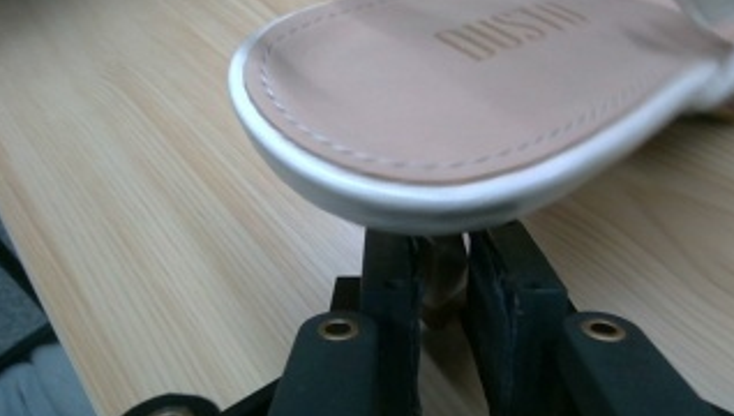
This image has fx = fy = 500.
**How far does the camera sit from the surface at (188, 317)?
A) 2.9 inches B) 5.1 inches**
B) 5.1 inches

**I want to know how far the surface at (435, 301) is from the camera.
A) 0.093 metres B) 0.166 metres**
A) 0.093 metres

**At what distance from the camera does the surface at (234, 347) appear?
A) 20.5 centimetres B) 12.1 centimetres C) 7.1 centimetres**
B) 12.1 centimetres

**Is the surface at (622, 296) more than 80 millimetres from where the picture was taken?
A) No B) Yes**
B) Yes

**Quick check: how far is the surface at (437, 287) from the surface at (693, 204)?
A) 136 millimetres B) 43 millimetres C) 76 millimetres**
C) 76 millimetres

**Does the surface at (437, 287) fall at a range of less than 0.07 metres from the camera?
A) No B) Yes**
A) No

